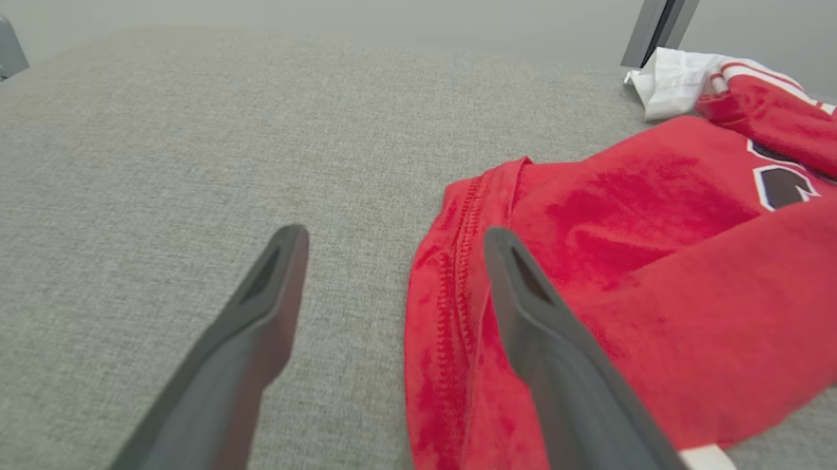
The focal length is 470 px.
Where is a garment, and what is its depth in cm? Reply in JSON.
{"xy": [773, 247], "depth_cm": 16.0}
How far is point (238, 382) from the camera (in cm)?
6.7
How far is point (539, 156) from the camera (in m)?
0.25
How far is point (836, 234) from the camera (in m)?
0.16
